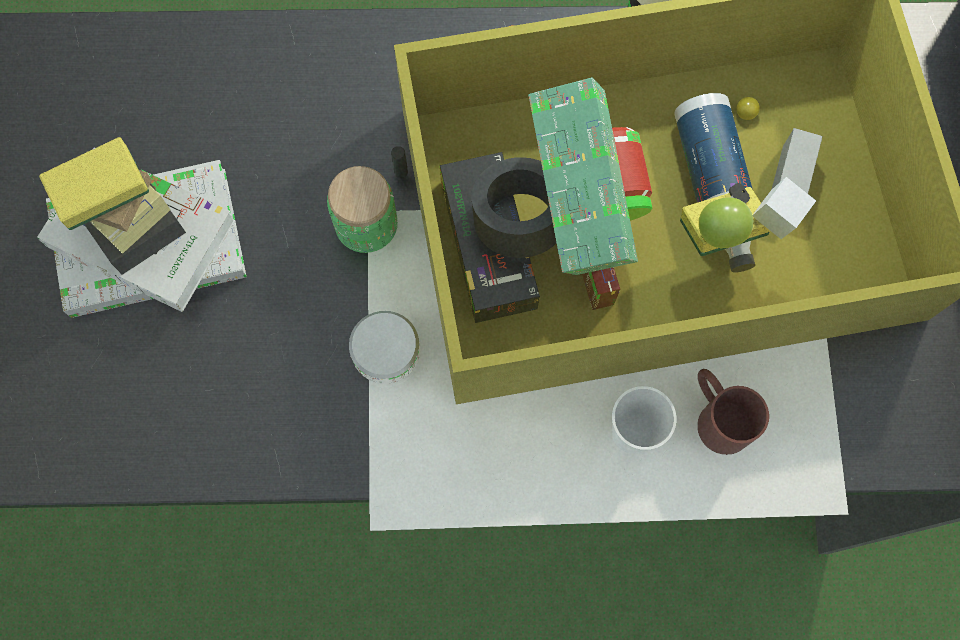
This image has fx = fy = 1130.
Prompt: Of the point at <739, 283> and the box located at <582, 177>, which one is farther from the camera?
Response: point at <739, 283>

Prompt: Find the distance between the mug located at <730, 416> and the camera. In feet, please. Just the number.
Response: 4.5

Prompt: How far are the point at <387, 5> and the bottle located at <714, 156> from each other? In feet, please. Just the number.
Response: 4.4

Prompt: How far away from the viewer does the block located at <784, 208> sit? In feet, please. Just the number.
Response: 4.2

